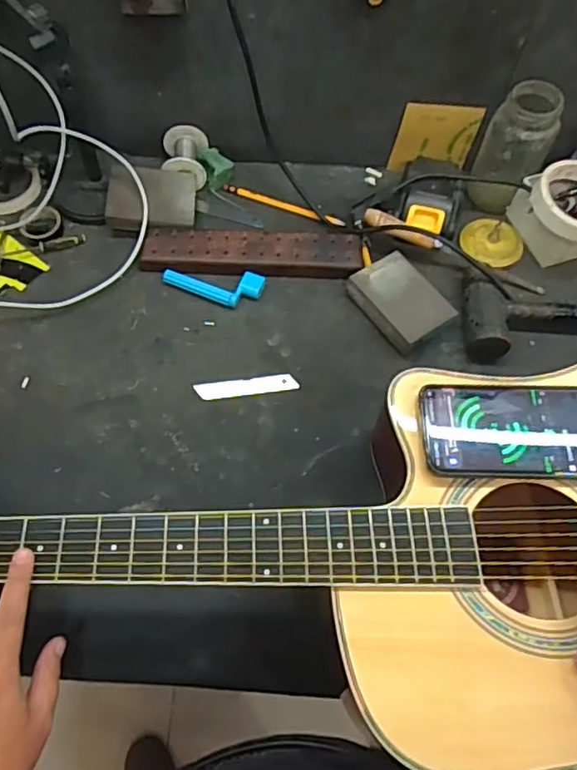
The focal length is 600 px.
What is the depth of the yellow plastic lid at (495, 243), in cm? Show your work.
Endpoints: (459, 243), (523, 243)
Real size: about 7.5 cm
Size in pixels = 523 - 459 = 64 px
Distance from the camera = focal length * real size / size in pixels = 600 * 7.5 / 64 = 70.3 cm
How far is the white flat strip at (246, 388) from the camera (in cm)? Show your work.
Endpoints: (196, 393), (296, 381)
Real size: about 10.6 cm
Size in pixels = sqrt((296 - 196)^2 + (393 - 381)^2) = 101 px
Distance from the camera = focal length * real size / size in pixels = 600 * 10.6 / 101 = 63.0 cm
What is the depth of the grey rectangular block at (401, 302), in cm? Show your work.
Endpoints: (365, 267), (428, 336)
Real size: about 10.1 cm
Size in pixels = sqrt((428 - 365)^2 + (336 - 267)^2) = 93 px
Distance from the camera = focal length * real size / size in pixels = 600 * 10.1 / 93 = 65.2 cm
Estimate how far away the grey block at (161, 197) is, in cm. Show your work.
Endpoints: (106, 198), (196, 198)
Real size: about 10.5 cm
Size in pixels = 196 - 106 = 90 px
Distance from the camera = focal length * real size / size in pixels = 600 * 10.5 / 90 = 70.0 cm
